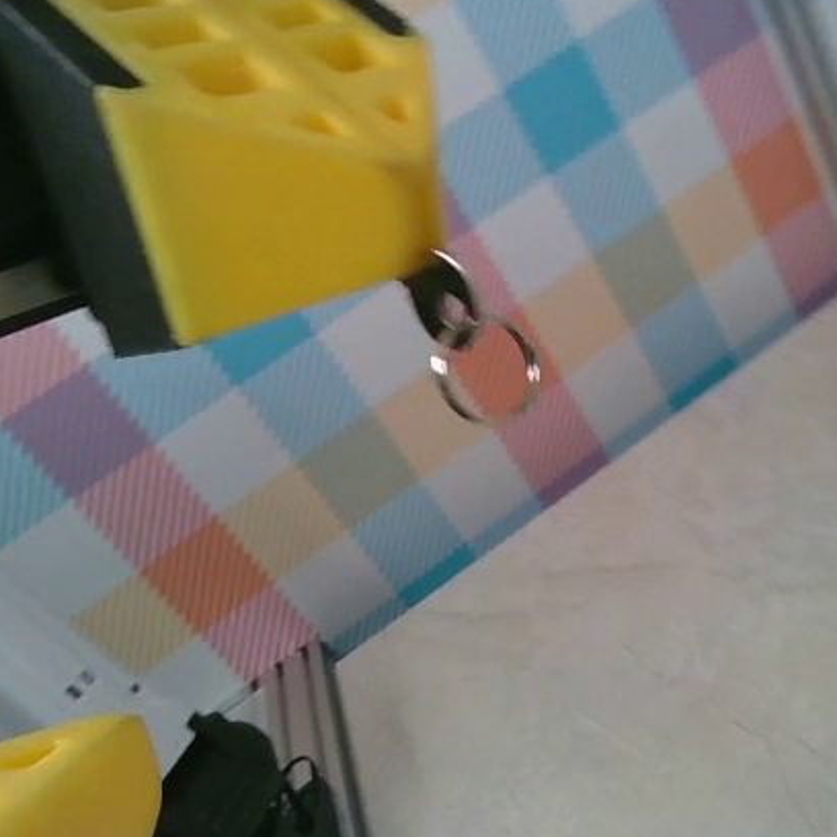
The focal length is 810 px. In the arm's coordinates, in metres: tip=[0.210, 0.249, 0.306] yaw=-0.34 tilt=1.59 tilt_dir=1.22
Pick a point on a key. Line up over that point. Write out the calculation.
Key: at (442, 292)
Going straight down, the gripper lands: below the image
Gap right in the image ≈ 0.014 m
Gap up in the image ≈ 0.037 m
Image right, in the arm's axes = (cos(yaw), sin(yaw)) = (cos(-0.34), sin(-0.34)) = (0.943, -0.333)
Image up, in the arm's axes = (-sin(yaw), cos(yaw)) = (0.333, 0.943)
Move = gap right · image right + gap up · image up = 0.014 · (0.943, -0.333) + 0.037 · (0.333, 0.943) = (0.026, 0.030) m
New position = tip + move = (0.210, 0.249) + (0.026, 0.030) = (0.236, 0.279) m
Distance to move = √(0.026² + 0.030²) = 0.040 m
Already lined up (within 0.02 m)? 0.040 ≥ 0.02, so no
